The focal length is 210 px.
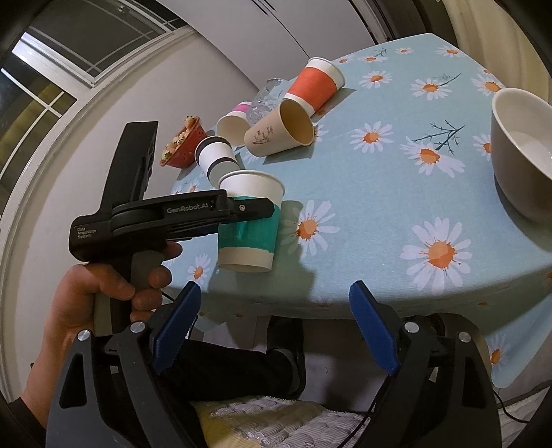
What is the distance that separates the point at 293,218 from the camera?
0.773 feet

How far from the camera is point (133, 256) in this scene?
0.141 meters

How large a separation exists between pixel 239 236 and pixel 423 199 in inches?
6.65

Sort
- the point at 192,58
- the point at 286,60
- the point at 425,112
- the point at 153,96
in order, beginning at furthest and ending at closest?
the point at 286,60
the point at 192,58
the point at 153,96
the point at 425,112

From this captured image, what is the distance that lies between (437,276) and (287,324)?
21.60 inches

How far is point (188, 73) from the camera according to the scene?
0.963m

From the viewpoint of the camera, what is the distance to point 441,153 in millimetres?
148

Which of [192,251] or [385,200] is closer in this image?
[385,200]

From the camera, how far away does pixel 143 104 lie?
2.430 ft

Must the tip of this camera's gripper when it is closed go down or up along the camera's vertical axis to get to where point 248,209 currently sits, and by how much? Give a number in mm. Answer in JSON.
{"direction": "up", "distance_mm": 53}

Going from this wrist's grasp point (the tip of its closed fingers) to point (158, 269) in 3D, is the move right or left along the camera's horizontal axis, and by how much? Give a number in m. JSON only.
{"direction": "left", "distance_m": 0.097}

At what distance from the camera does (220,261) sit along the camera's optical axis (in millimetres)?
195

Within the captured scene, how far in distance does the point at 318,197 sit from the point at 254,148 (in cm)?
13.3

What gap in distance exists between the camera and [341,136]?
0.801ft

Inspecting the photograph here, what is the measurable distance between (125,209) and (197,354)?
1.213 ft

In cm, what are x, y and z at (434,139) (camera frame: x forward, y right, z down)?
(15.8, 16.7, -9.3)

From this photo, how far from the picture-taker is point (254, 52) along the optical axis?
1.158 metres

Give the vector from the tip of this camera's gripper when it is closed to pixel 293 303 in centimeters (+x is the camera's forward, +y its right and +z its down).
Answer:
(6.7, 1.8, 3.5)

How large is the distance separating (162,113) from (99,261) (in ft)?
3.347

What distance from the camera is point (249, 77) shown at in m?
1.371

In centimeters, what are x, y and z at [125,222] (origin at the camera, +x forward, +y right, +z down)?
(11.0, -9.3, -0.4)

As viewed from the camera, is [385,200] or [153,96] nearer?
[385,200]

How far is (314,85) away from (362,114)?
0.087 m

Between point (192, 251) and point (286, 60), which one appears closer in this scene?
point (192, 251)

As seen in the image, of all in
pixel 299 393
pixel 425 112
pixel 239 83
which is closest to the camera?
pixel 425 112

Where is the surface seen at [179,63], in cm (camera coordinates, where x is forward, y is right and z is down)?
(90.4, -57.6, -101.3)

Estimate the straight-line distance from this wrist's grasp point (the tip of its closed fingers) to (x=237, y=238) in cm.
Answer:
7.4
